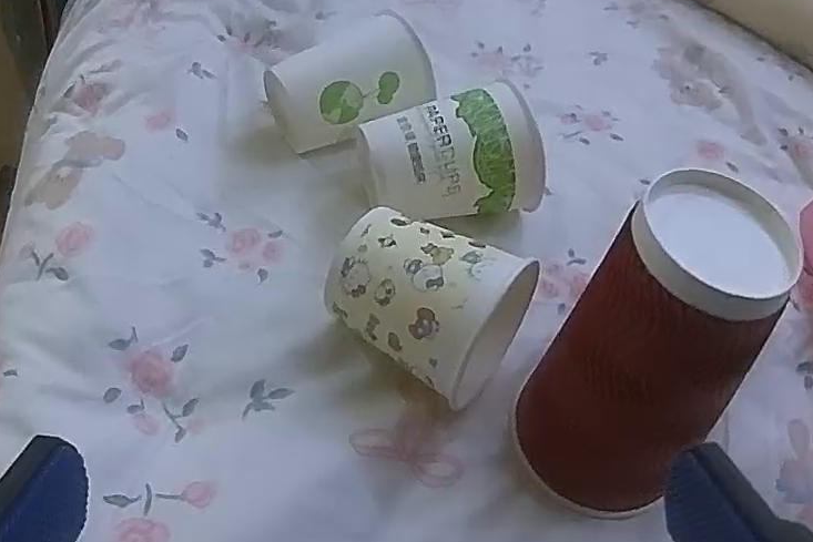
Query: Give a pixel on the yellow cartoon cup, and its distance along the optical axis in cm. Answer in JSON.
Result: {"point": [432, 305], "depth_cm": 25.6}
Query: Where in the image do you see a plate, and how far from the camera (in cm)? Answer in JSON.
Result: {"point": null, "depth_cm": null}
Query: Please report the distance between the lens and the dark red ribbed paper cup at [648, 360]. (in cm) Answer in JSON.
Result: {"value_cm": 20.6}
